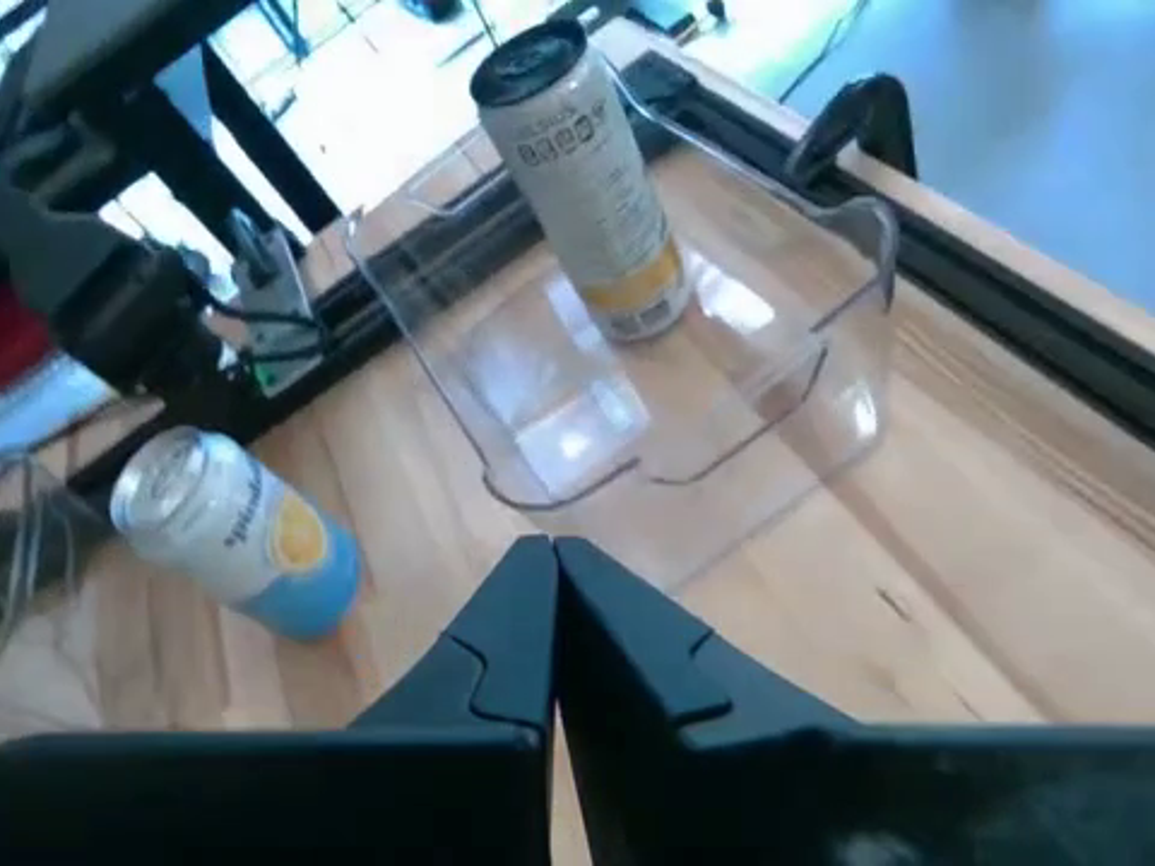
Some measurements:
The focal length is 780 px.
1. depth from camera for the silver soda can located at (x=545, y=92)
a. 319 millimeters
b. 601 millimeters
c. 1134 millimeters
a.
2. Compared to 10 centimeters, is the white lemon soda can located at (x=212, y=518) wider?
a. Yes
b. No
b.
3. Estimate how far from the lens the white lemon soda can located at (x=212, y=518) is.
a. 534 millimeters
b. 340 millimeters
b.
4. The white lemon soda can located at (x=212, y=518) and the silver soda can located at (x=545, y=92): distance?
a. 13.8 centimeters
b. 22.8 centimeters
b.
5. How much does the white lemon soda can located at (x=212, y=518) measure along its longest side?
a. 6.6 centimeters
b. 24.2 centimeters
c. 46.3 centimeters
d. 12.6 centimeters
d.
